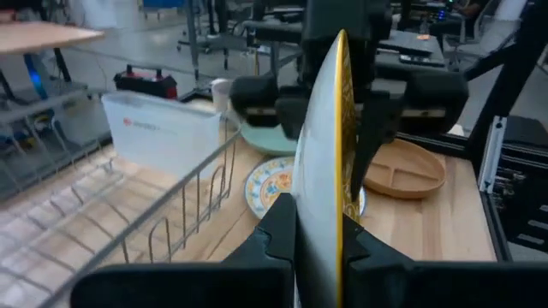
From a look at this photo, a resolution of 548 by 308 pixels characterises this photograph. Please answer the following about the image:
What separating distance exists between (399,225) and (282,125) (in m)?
0.29

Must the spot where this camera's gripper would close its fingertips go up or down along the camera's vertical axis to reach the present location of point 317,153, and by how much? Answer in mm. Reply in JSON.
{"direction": "up", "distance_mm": 20}

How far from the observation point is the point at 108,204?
0.44 metres

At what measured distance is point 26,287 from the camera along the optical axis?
1.069 feet

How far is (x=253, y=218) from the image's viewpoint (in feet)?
1.42

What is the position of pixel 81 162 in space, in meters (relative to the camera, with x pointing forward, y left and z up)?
(0.522, 0.370, -0.012)

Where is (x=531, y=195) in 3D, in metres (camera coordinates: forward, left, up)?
(0.561, -0.521, -0.079)

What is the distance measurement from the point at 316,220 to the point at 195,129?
0.33 metres

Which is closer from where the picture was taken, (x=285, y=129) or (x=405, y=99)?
(x=405, y=99)

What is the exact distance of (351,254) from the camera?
6.1 centimetres

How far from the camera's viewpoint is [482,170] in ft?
1.70

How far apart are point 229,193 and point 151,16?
5.20 m

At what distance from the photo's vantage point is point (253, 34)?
115.1 centimetres

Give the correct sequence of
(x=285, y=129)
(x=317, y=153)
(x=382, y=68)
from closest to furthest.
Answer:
1. (x=317, y=153)
2. (x=285, y=129)
3. (x=382, y=68)

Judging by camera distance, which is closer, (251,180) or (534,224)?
(251,180)

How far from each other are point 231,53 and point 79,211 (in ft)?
12.08

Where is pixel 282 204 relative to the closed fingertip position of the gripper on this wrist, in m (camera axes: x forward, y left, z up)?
(-0.017, 0.008, 0.003)

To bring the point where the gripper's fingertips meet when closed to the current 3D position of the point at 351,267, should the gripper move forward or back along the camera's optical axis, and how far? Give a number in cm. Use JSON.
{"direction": "back", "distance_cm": 5.2}

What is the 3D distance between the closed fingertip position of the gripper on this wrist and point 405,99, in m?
0.16

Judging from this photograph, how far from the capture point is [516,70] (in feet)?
1.57

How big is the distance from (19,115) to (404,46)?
1112 millimetres

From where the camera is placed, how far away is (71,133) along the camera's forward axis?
2.12 m

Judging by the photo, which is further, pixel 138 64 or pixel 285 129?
pixel 138 64

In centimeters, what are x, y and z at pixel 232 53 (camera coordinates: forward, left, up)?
(377.0, 59.9, 140.8)

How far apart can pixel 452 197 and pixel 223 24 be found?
3.44 meters

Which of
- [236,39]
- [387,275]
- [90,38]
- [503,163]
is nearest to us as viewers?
[387,275]

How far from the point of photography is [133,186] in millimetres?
478
